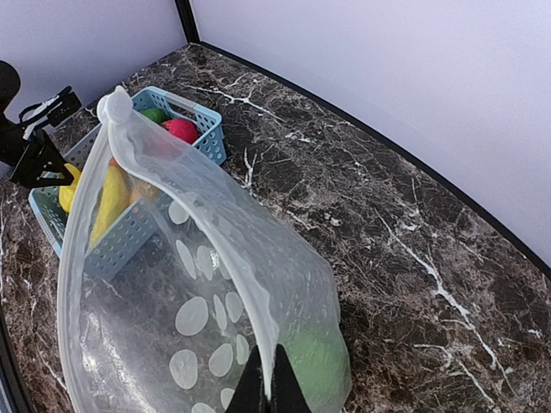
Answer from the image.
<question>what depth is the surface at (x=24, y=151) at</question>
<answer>0.301 m</answer>
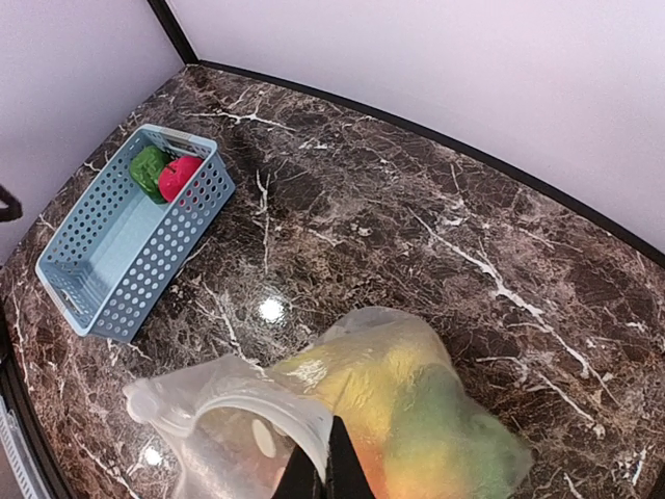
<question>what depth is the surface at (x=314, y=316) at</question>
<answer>0.381 m</answer>
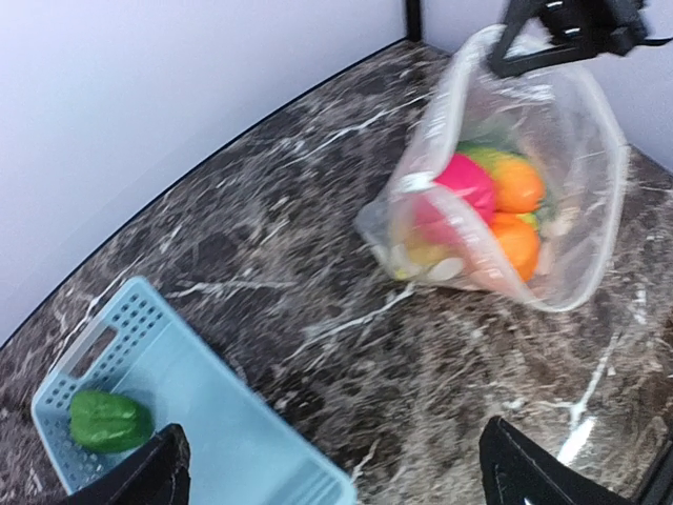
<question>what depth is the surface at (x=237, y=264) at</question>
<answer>0.424 m</answer>
